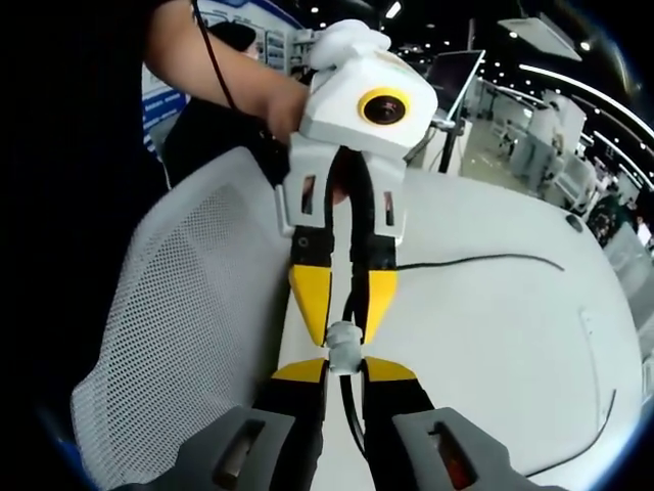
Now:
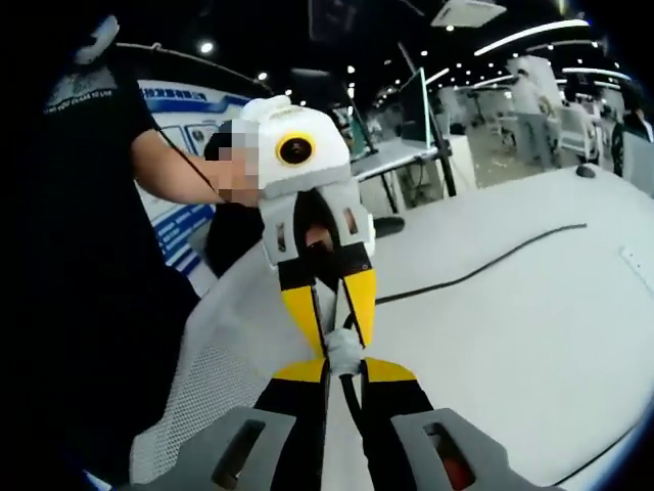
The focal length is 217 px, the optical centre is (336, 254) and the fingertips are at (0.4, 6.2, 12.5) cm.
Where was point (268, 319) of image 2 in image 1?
[225, 250]
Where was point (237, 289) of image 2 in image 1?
[194, 205]
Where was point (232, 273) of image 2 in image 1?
[193, 186]
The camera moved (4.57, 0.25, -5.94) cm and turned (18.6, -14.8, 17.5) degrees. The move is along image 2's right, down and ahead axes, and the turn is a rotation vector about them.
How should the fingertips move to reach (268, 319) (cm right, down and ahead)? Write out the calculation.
Same point in image 1: (225, 250)
Lens distortion: too large to triangulate
Depth by eye ≈ 28.7 cm
Right of the camera ≈ -9.7 cm
Down from the camera ≈ 9.2 cm
From the fingertips = (right, down, depth) - fingertips = (-9.7, 9.2, 28.7) - (0.4, 6.2, 12.5) = (-10.1, 3.0, 16.2) cm
Between the fingers? no
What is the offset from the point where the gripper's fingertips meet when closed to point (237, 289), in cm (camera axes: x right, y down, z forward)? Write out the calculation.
Same point in image 1: (194, 205)
Lens distortion: too large to triangulate
Depth by eye ≈ 28.0 cm
Right of the camera ≈ -14.0 cm
Down from the camera ≈ 5.0 cm
From the fingertips = (right, down, depth) - fingertips = (-14.0, 5.0, 28.0) - (0.4, 6.2, 12.5) = (-14.4, -1.2, 15.5) cm
Between the fingers? no
